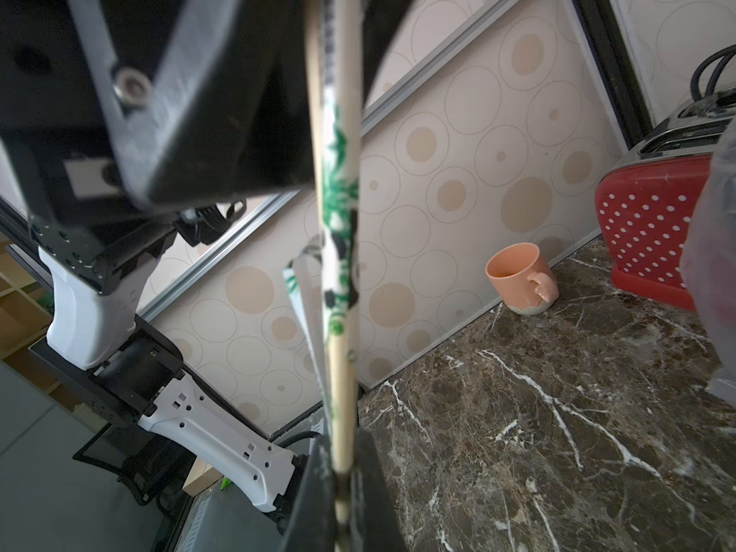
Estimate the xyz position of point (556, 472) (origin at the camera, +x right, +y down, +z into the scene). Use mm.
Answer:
(216, 212, 379)

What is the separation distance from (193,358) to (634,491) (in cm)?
76.6

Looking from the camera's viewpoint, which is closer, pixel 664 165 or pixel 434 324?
pixel 664 165

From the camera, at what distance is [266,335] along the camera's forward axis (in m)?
0.694

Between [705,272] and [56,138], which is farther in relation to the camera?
[705,272]

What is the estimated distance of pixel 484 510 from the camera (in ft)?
1.287

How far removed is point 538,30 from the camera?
1.818 feet

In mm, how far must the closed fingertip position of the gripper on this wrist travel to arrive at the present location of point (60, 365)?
354

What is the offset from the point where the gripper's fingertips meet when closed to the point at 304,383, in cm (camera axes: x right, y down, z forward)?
(-15.2, 19.6, 65.5)

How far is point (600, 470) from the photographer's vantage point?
0.358 meters

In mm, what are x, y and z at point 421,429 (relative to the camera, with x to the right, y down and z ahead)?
(87, 241, 532)

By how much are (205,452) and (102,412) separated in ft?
0.402

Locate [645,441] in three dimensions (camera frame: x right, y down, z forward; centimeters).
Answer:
(29.2, 16.4, 35.3)

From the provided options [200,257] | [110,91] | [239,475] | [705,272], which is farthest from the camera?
[200,257]

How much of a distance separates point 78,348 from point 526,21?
30.16 inches

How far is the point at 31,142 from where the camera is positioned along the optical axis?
0.066 m

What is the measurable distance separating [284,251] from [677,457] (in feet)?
1.987

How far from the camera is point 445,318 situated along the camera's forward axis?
0.728 metres

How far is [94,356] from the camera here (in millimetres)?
276

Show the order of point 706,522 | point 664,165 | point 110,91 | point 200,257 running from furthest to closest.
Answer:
point 200,257, point 664,165, point 706,522, point 110,91

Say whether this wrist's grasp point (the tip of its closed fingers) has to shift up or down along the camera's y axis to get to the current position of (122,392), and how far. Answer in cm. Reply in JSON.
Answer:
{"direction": "down", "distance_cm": 7.1}

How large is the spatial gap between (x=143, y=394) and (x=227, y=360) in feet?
1.248

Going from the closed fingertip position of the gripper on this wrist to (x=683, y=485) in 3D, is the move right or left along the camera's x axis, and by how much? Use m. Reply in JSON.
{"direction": "right", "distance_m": 0.300}

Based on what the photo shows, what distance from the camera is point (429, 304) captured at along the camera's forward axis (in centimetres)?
71.2

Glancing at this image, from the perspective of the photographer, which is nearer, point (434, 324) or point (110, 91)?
point (110, 91)

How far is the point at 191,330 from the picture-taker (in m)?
0.669

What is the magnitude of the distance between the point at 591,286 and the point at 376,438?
44.3cm
